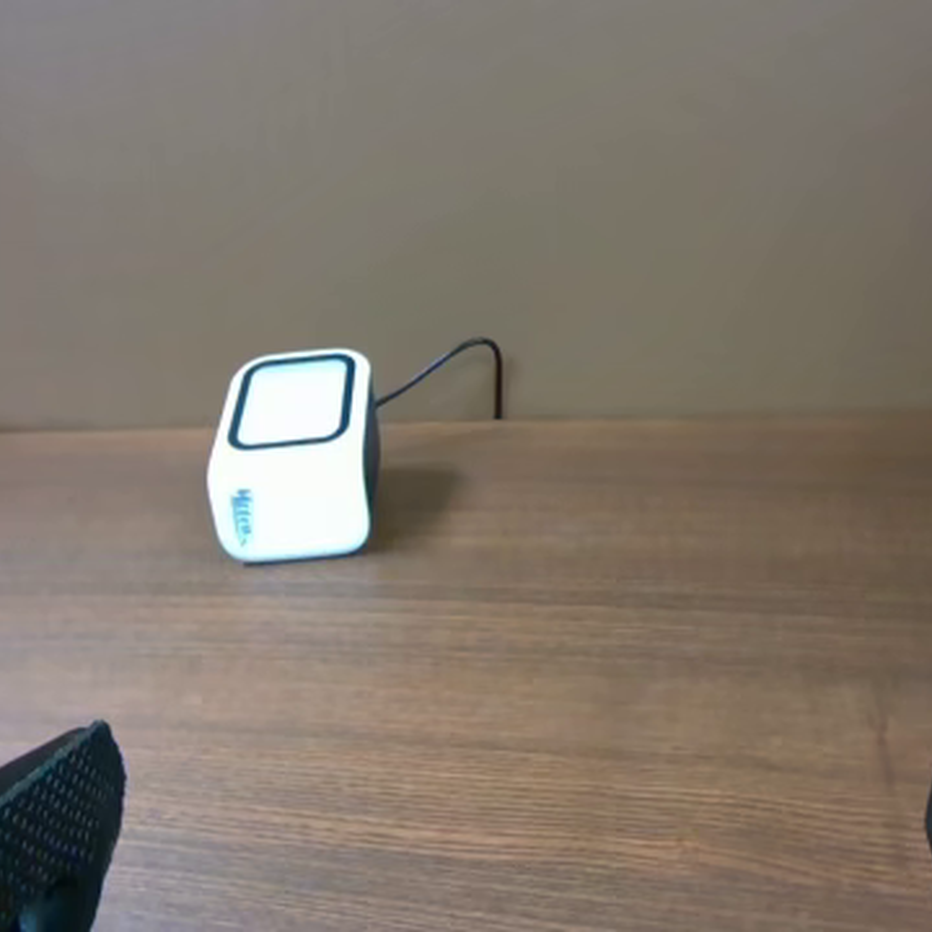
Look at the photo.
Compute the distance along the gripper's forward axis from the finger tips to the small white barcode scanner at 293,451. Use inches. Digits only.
14.1
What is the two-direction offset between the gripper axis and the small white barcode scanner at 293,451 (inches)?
left 5.2, down 4.7
